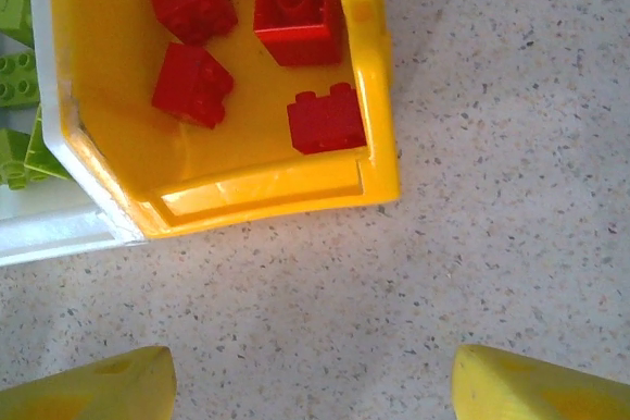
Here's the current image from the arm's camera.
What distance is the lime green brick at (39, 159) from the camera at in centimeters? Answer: Depth: 20.4 centimetres.
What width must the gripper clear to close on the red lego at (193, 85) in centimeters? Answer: I'd estimate 3.4 centimetres.
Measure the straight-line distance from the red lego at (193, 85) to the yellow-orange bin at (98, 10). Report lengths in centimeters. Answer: About 4.8 centimetres.
